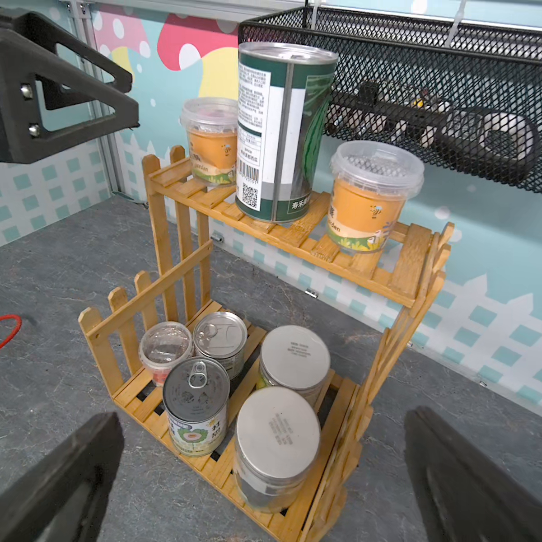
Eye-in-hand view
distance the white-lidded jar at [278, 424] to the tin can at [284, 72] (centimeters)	29
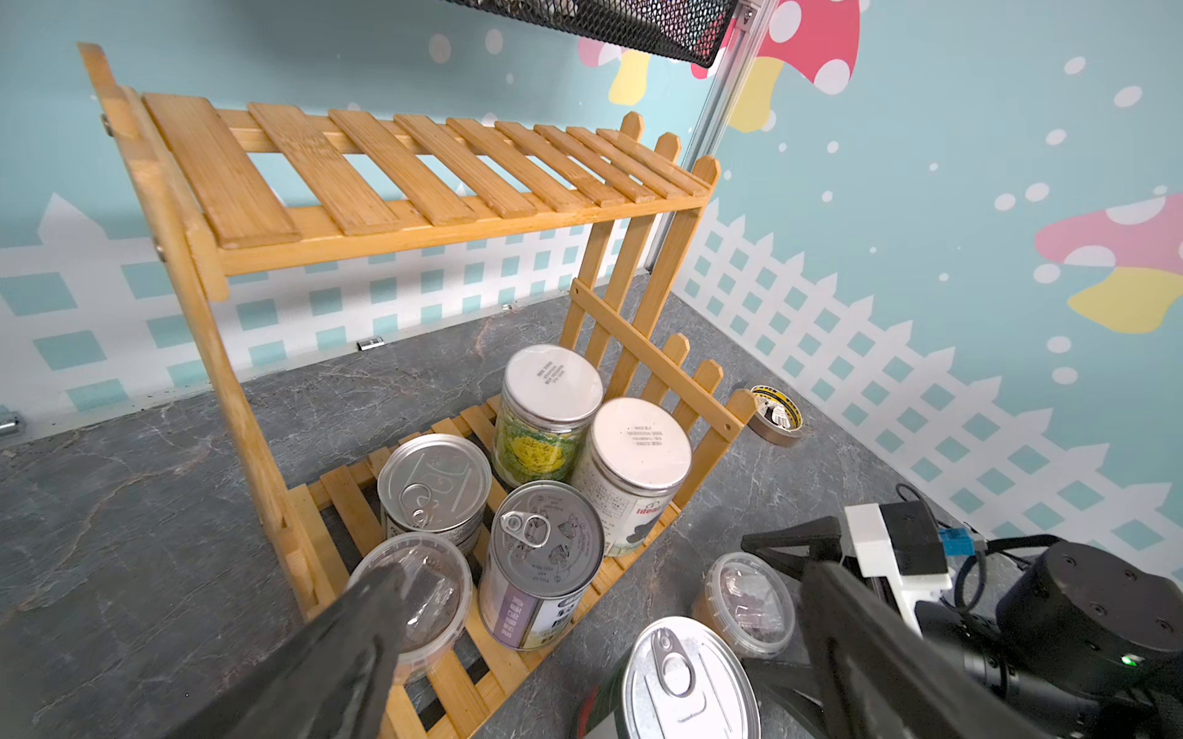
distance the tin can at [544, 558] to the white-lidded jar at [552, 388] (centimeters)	12
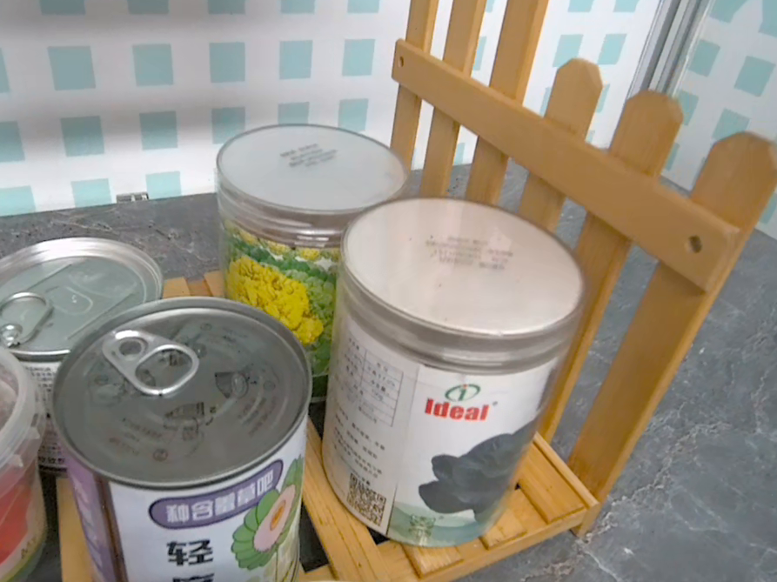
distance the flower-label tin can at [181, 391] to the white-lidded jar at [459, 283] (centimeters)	9
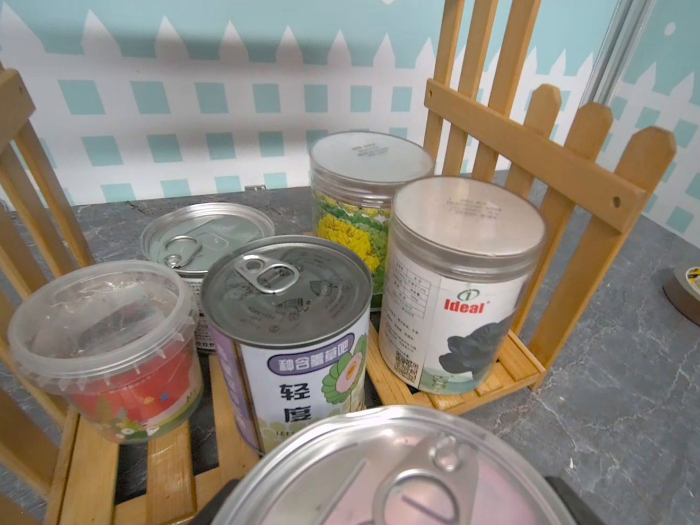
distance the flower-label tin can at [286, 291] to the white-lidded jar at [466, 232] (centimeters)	9
